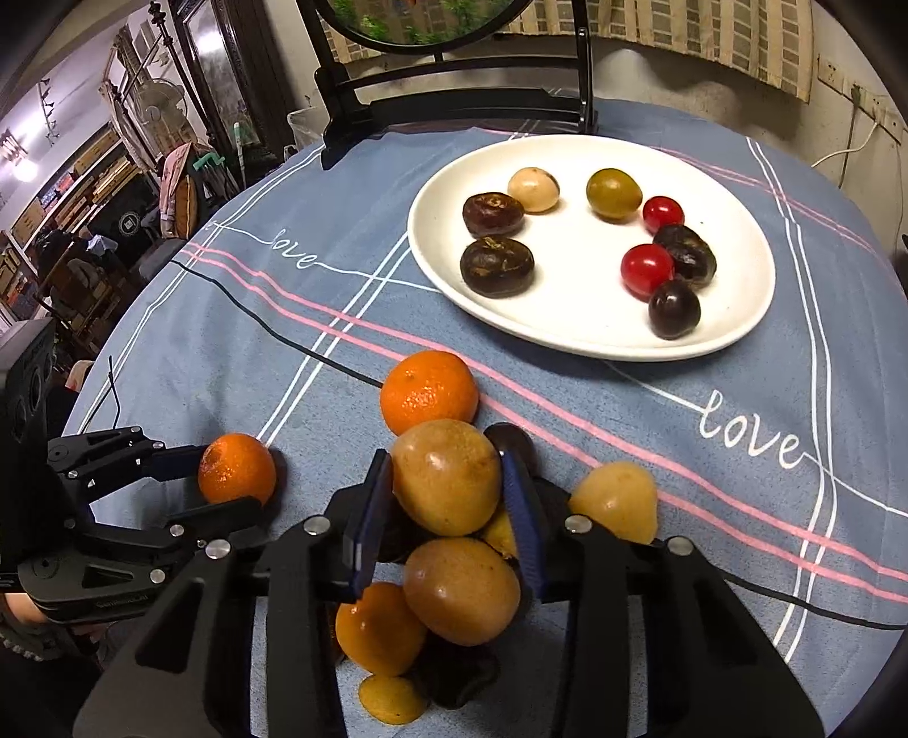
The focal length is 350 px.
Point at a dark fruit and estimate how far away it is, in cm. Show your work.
Location: (496, 267)
Endpoints: (460, 266), (534, 266)
Size in the image = 534 − 460 = 74 px
Real size ≈ 4.2 cm
Depth = focal length × real size / size in the image = 350 × 4.2 / 74 = 19.9 cm
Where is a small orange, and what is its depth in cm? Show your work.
Location: (430, 385)
Endpoints: (380, 398), (474, 381)
Size in the image = √((474 − 380)² + (398 − 381)²) = 96 px
Real size ≈ 4.3 cm
Depth = focal length × real size / size in the image = 350 × 4.3 / 96 = 15.7 cm
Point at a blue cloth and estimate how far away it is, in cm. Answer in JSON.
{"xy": [736, 447], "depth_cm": 12.5}
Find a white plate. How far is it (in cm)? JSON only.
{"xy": [578, 308], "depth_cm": 18.6}
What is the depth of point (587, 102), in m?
0.26
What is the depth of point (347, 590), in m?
0.06
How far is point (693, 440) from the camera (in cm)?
13.6
